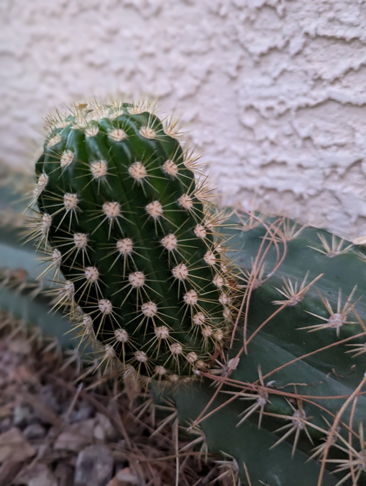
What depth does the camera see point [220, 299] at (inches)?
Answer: roughly 9.1 inches
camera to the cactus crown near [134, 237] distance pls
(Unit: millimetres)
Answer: roughly 206 millimetres
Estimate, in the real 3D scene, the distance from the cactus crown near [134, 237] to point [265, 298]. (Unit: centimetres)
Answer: roughly 7.7 centimetres
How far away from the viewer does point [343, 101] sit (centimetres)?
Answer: roughly 29.9 centimetres
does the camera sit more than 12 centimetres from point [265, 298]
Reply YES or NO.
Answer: YES
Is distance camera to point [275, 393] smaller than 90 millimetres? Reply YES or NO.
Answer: NO
